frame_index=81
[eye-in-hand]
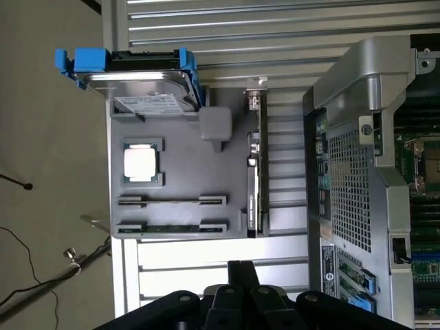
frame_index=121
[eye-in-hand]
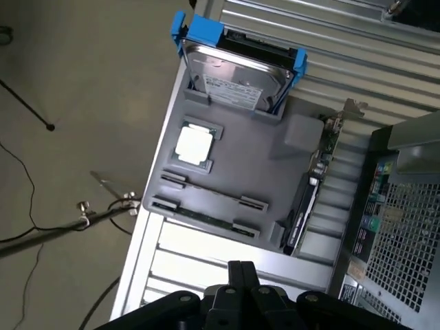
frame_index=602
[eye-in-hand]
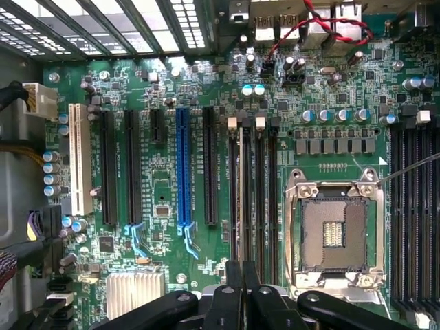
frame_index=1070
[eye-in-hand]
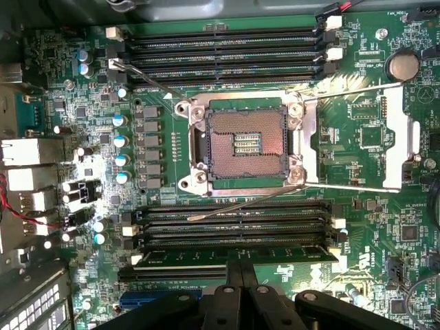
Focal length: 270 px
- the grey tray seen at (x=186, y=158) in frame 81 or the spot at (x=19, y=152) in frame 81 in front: The grey tray seen at (x=186, y=158) in frame 81.
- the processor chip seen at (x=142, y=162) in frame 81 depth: 36.0 centimeters.
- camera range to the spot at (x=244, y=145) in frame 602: 21.0 centimeters.
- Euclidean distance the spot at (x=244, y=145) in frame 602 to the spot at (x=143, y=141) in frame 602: 8.1 centimeters.
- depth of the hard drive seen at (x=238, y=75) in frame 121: 24.9 centimeters.
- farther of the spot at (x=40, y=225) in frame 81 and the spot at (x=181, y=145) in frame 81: The spot at (x=40, y=225) in frame 81.
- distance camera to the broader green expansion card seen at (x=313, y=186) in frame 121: 28.5 centimeters.
